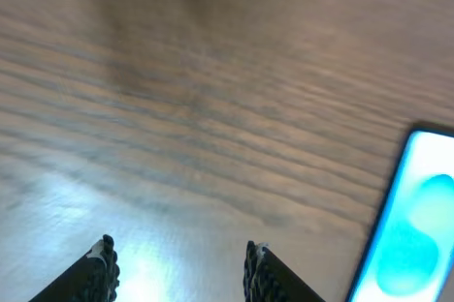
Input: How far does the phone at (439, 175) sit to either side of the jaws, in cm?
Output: 18.4cm right.
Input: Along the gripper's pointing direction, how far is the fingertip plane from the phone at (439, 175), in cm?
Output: ~12.3cm.
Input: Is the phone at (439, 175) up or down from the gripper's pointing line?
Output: Down.
